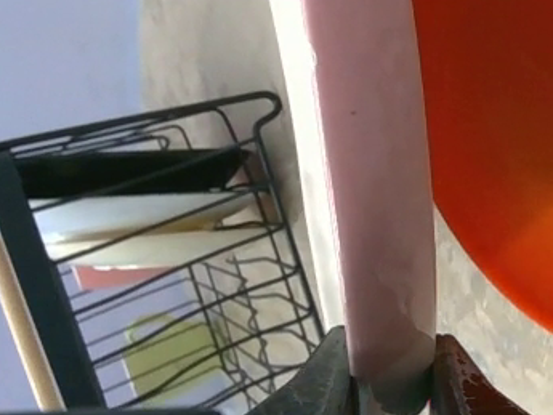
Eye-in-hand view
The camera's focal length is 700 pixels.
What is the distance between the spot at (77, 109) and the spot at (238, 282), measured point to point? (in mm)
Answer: It comes to 341 mm.
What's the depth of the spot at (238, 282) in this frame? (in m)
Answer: Close to 0.68 m.
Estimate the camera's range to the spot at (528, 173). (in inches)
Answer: Estimated at 8 in.
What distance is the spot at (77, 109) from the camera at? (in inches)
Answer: Close to 35 in.
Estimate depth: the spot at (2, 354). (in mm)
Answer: The camera is 1022 mm from the spot at (2, 354).
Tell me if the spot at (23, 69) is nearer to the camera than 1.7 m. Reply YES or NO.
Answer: YES.
